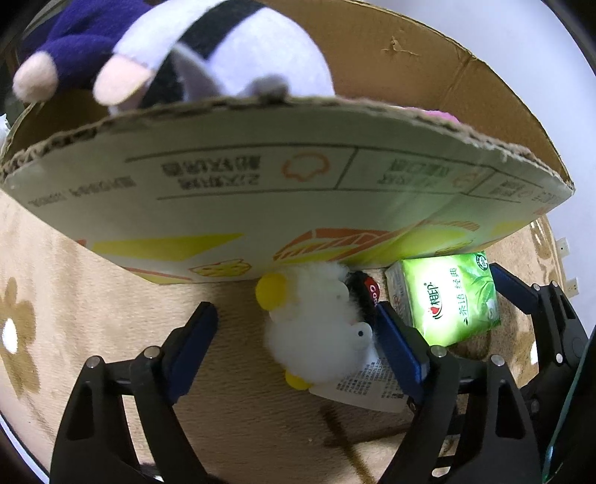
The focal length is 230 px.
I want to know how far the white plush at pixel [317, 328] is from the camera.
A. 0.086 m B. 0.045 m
A.
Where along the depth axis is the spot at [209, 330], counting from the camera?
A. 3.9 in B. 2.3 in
A.
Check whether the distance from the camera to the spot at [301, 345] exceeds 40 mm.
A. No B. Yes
B.
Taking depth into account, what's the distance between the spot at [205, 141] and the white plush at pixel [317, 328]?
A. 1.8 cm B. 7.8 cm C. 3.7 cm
B.
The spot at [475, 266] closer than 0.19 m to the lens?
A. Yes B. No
A.
